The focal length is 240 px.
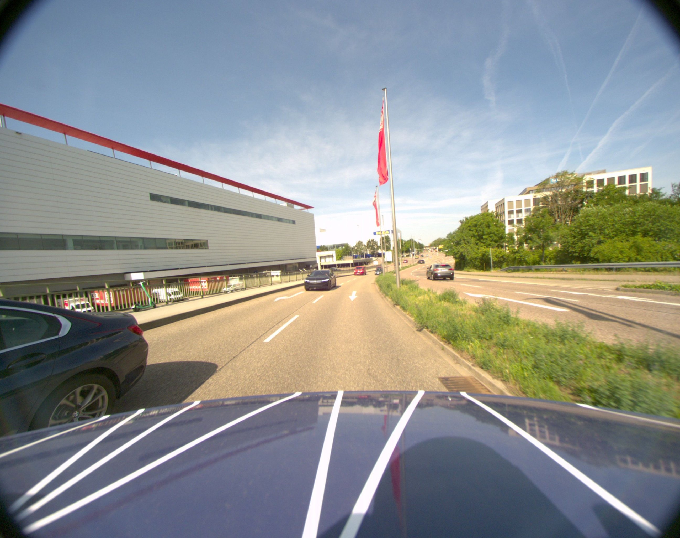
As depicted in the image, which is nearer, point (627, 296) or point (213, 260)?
point (627, 296)

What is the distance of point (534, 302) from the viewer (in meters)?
8.95

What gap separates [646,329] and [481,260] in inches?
1579

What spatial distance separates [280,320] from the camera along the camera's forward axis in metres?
8.01

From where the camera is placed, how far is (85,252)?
40216mm

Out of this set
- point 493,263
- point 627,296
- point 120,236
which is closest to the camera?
point 627,296

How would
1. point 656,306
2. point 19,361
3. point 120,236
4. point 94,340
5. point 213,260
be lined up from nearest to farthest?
1. point 19,361
2. point 94,340
3. point 656,306
4. point 120,236
5. point 213,260

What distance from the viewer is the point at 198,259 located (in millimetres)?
59104

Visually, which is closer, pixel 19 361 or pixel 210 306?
pixel 19 361

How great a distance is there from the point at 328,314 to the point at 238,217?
236ft

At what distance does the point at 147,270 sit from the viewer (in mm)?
48634

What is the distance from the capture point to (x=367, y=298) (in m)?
14.1

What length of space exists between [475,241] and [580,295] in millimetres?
43247

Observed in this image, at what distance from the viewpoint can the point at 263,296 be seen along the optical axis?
46.5ft

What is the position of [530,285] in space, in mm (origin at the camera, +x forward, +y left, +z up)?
(15340, -12156, -906)

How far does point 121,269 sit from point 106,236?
6.41 meters

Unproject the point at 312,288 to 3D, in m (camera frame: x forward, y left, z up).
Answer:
(16.96, 2.03, -1.17)

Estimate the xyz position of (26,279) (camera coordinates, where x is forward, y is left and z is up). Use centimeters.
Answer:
(3428, 4518, -111)

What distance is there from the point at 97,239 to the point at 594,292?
63159 mm

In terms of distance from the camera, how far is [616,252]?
56.8 feet

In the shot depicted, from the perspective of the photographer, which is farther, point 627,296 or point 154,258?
point 154,258

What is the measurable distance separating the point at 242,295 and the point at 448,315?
11.9 metres

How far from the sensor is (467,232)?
51298 millimetres
